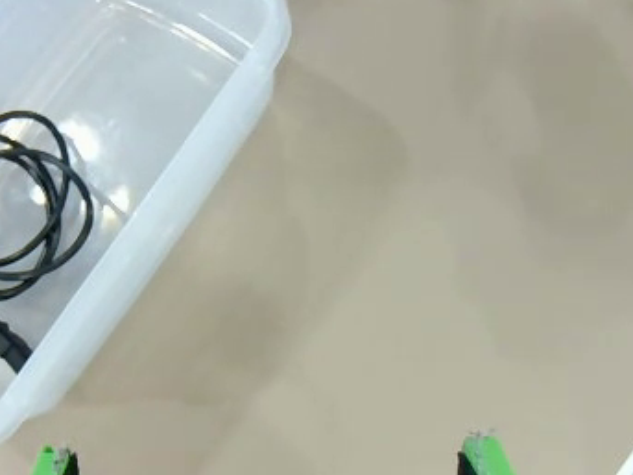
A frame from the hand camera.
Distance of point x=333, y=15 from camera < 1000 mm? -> yes
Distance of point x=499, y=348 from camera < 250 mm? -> no
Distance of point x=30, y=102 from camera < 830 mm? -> yes
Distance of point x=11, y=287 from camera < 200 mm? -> no
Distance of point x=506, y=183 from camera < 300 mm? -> no
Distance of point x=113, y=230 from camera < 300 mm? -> no
